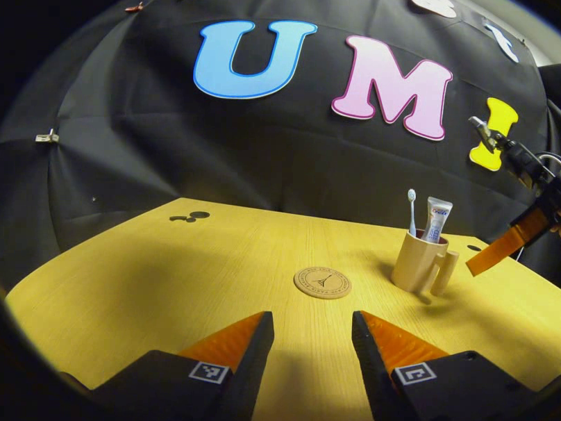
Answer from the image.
Of the spot at (x=344, y=149) and the spot at (x=208, y=299), the one farther from the camera is the spot at (x=344, y=149).
From the camera's viewpoint, the farther of the spot at (x=339, y=324) and the spot at (x=219, y=112) is the spot at (x=219, y=112).
The distance separating the spot at (x=219, y=112) and the spot at (x=212, y=167) is roughly 7.2 inches.
Seen from the camera, the spot at (x=212, y=167) lies at a depth of 24.6 inches.
Checking the spot at (x=462, y=328) against the spot at (x=260, y=115), the one with less depth is the spot at (x=462, y=328).
